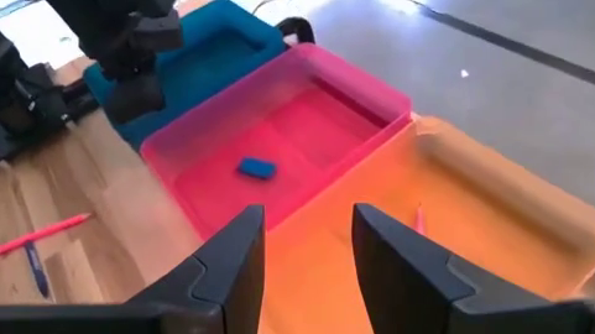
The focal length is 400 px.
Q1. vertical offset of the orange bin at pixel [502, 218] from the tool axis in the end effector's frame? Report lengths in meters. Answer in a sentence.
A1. The gripper's vertical error to the orange bin at pixel [502, 218], expressed in its own frame, is 0.139 meters down.

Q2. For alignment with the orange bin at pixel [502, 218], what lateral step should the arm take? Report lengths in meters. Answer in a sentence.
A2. I need to move sideways to line up with the orange bin at pixel [502, 218], and the move is 0.208 meters to the right.

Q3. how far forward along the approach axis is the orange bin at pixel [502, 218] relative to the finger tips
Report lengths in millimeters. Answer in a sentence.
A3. Counting only the direction the gripper points, the orange bin at pixel [502, 218] is ahead of the jaw tips by 241 millimeters.

